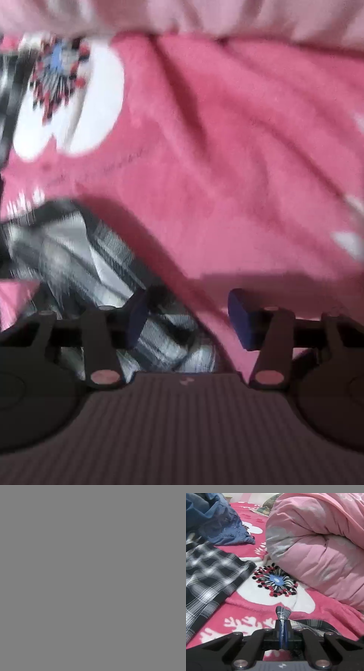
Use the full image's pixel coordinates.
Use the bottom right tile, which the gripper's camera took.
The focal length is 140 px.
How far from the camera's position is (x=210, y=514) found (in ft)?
1.224

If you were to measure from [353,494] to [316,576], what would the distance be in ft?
0.752

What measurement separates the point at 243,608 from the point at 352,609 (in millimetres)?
284

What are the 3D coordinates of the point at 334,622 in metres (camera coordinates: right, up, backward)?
(0.133, -0.089, -0.280)

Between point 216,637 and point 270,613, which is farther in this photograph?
point 270,613

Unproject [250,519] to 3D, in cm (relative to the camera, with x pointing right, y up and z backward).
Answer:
(-15.0, 37.0, -75.9)

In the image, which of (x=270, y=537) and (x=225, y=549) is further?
(x=225, y=549)

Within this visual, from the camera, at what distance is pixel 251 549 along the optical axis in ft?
1.473

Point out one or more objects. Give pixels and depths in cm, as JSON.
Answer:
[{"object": "bed", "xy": [251, 604], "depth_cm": 24.4}, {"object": "rolled pink quilt", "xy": [336, 537], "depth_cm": 31.8}]

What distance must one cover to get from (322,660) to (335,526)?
1.019 ft

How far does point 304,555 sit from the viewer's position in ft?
1.042

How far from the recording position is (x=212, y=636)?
6.70 inches

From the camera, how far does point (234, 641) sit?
0.258 feet

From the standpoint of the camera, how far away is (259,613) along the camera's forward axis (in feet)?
0.781

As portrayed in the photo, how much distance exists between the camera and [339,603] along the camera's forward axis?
1.083 ft

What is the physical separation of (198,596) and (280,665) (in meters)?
0.206

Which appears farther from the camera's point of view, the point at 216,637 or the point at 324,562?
the point at 324,562

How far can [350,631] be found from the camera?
273 mm
